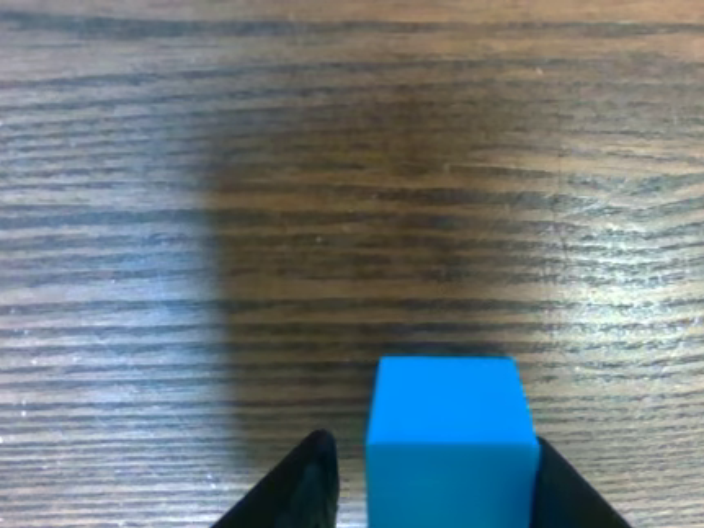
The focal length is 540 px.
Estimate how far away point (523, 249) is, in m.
0.094
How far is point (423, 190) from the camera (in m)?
0.091
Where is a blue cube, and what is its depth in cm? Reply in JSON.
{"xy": [451, 440], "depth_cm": 7.9}
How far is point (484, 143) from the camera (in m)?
0.088
